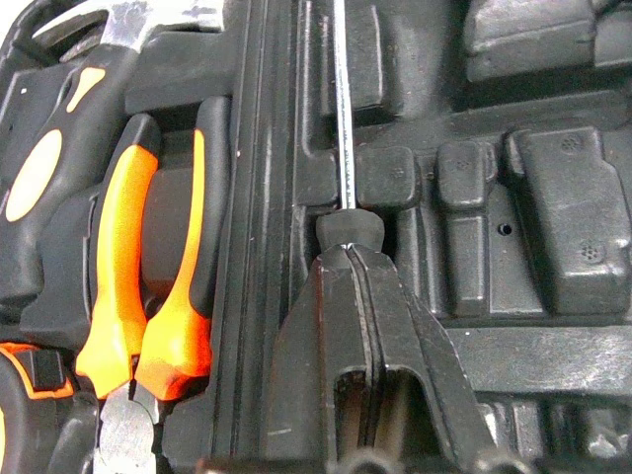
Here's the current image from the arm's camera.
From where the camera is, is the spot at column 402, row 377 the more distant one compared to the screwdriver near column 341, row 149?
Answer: Nope.
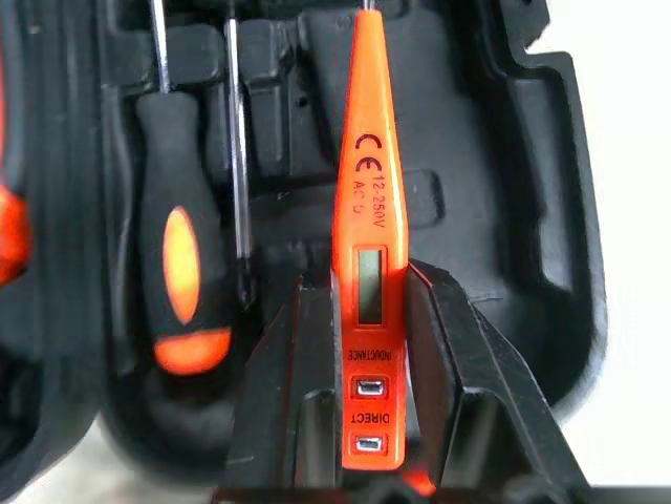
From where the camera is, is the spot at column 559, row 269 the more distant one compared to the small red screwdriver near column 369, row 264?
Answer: Yep.
